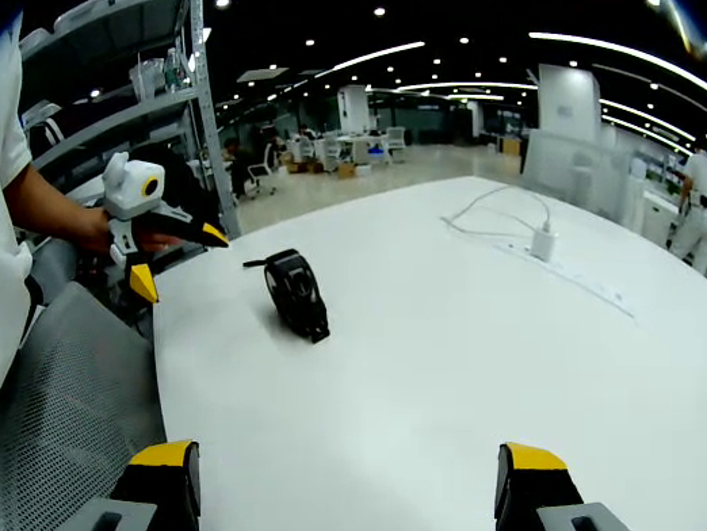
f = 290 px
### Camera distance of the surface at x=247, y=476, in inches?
6.7

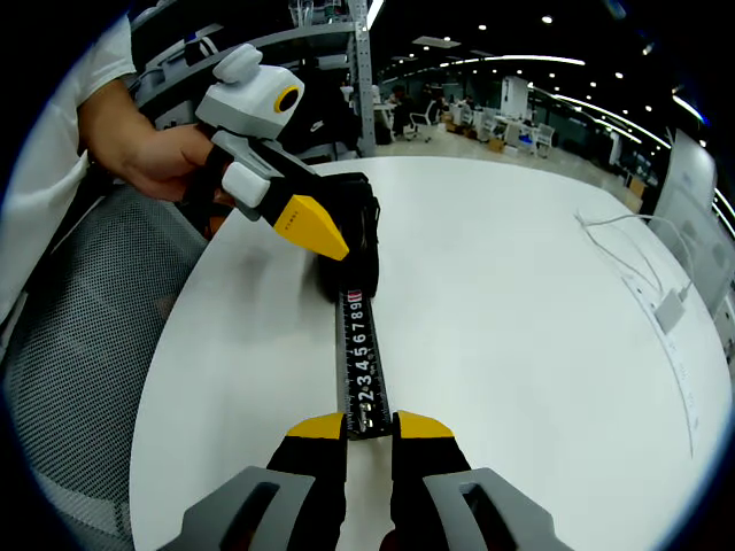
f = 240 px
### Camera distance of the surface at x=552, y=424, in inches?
4.4

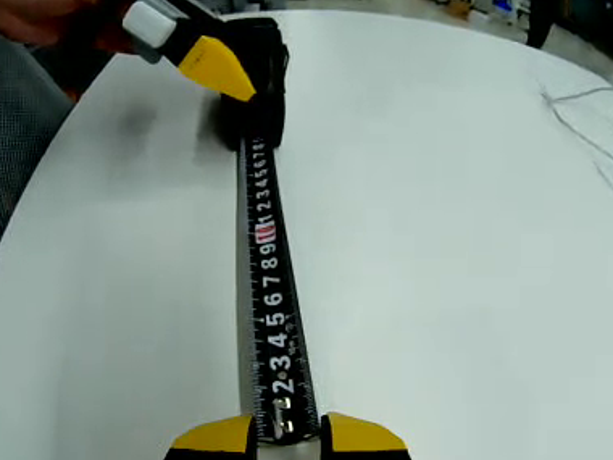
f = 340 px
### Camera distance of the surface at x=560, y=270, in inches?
7.5

